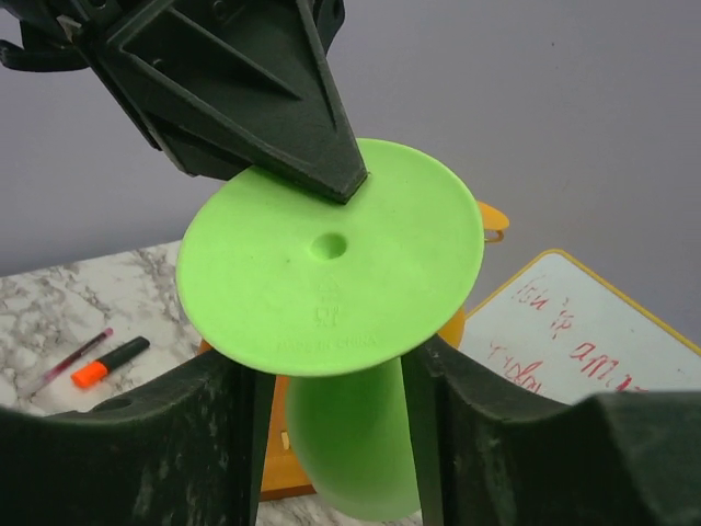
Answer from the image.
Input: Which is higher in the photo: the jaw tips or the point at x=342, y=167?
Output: In the photo, the point at x=342, y=167 appears higher than the jaw tips.
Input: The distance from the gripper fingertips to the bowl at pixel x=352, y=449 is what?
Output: Around 4.6 cm, I'd say.
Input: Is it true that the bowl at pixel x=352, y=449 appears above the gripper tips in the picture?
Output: No.
